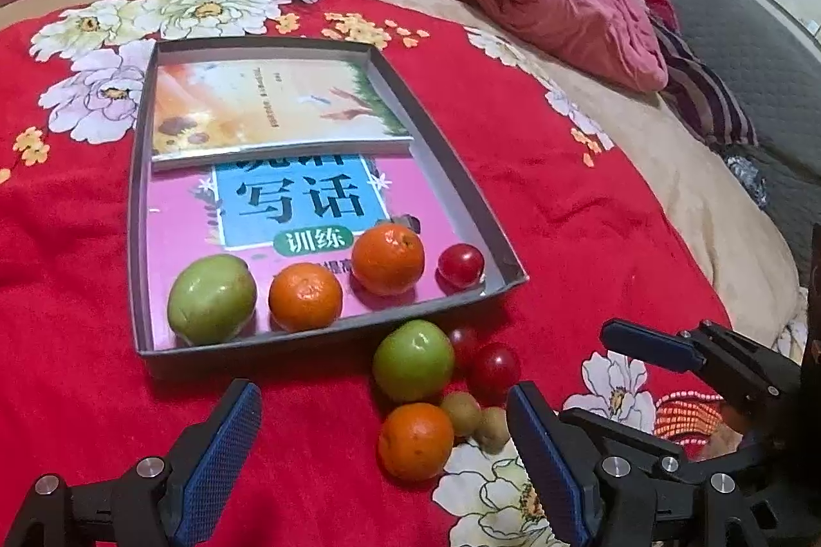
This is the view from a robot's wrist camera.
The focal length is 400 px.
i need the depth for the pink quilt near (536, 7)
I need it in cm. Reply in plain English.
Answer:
The depth of the pink quilt near (536, 7) is 55.6 cm.
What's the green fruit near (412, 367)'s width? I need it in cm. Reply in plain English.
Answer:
Side to side, the width of the green fruit near (412, 367) is about 4.2 cm.
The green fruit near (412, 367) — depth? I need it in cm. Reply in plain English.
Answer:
The green fruit near (412, 367) has a depth from the camera of 19.0 cm.
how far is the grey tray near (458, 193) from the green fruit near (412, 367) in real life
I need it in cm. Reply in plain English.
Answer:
The segment joining the green fruit near (412, 367) and the grey tray near (458, 193) has a length of 15.8 cm.
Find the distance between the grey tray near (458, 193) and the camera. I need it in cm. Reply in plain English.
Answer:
The grey tray near (458, 193) appears at a camera distance of 29.6 cm.
